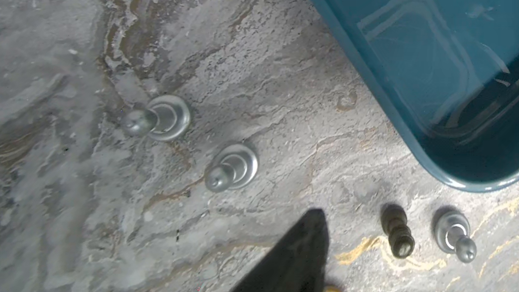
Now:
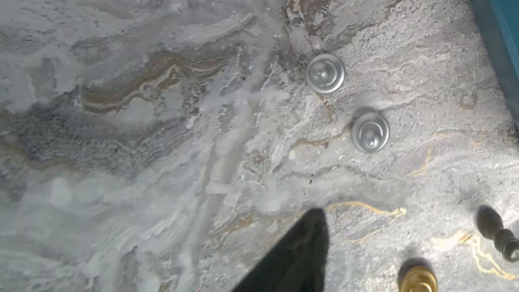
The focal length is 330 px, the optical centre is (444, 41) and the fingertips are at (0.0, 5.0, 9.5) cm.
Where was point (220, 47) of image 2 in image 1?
[27, 123]
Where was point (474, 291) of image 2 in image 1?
out of view
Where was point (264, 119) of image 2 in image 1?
[104, 187]
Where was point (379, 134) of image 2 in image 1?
[242, 167]
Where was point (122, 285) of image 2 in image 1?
out of view
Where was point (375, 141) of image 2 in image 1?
[232, 176]
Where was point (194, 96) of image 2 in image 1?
[4, 187]
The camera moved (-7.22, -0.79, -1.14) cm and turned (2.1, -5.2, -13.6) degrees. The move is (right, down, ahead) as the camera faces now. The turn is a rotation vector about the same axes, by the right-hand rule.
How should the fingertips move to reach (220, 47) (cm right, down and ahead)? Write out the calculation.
Match in image 1: (27, 123)
Lens distortion: small
Corrected for the turn = (27, 123) rotated by (-2.1, 5.2, 13.6) degrees = (88, 39)
Disparity in x = 88 − 220 = -132 px
Pixels from centre = 88 − 444 = -356 px
Depth = (focal length × move right − pixels from centre × move ahead) ÷ disparity = (330 × (-7.22) − (-356) × (-1.14)) ÷ (-132) = (-2382.6 − 405.84) ÷ (-132) = -2788.44 ÷ (-132) = 21.1 cm
Right of the camera = (x − centre x) × depth ÷ focal length = (220 − 444) × 21.1 ÷ 330 = -14.3 cm
Down from the camera = (y − centre y) × depth ÷ focal length = (47 − 41) × 21.1 ÷ 330 = 0.4 cm
Offset = (right, down, depth) − fingertips = (-14.3, 0.4, 21.1) − (0.0, 5.0, 9.5) = (-14.3, -4.6, 11.6) cm
If I closed now, would that point be between the fingertips? no
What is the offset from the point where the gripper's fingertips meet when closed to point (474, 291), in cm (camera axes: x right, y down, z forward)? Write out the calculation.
Match in image 1: out of view, so can't triangulate
Depth ≈ 22.9 cm
Right of the camera ≈ 2.1 cm
Down from the camera ≈ 16.3 cm
Offset = (right, down, depth) − fingertips = (2.1, 16.3, 22.9) − (0.0, 5.0, 9.5) = (2.1, 11.3, 13.4) cm
If I closed now, would that point be between the fingertips? no
